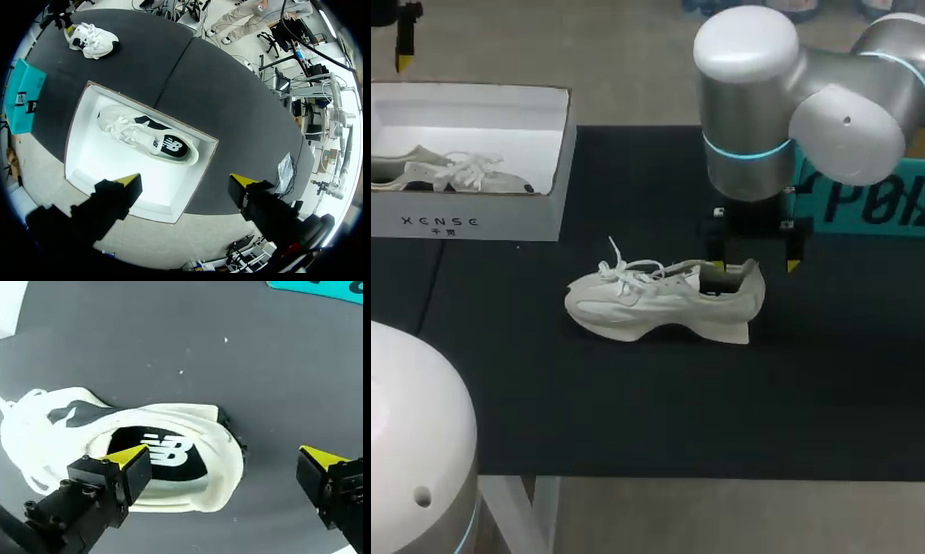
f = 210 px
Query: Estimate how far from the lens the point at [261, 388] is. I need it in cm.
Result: about 21.5 centimetres
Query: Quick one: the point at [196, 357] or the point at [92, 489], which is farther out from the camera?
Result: the point at [196, 357]
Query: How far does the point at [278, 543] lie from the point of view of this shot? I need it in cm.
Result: about 22.9 centimetres
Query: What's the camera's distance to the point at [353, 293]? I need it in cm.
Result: about 16.8 centimetres
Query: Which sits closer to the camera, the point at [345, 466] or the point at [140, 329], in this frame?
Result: the point at [345, 466]
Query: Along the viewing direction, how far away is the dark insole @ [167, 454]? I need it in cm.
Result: about 19.8 centimetres
